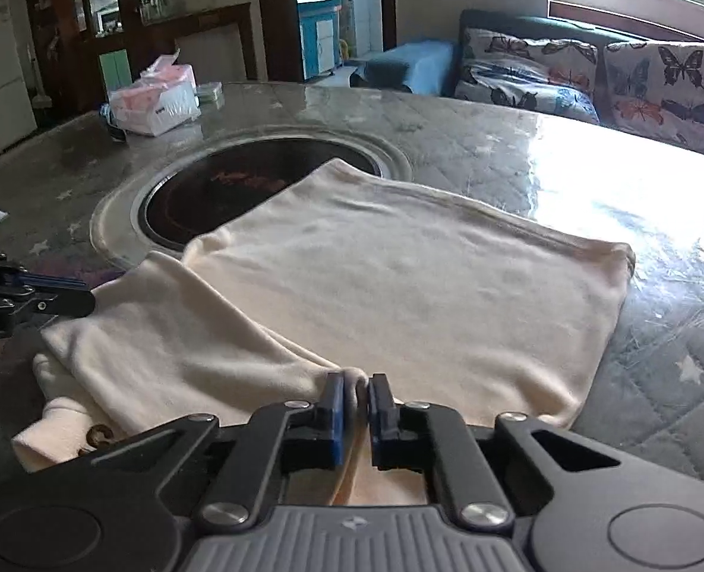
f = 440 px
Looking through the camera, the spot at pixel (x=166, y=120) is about 56 centimetres away.
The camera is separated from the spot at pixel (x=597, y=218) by 34 centimetres.
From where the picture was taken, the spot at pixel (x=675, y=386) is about 20 centimetres away.
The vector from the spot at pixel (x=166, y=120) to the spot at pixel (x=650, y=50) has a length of 182 centimetres.
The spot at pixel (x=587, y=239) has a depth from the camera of 30 centimetres.
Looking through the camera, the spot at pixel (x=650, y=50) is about 132 centimetres away.
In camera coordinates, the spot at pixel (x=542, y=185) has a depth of 39 centimetres.
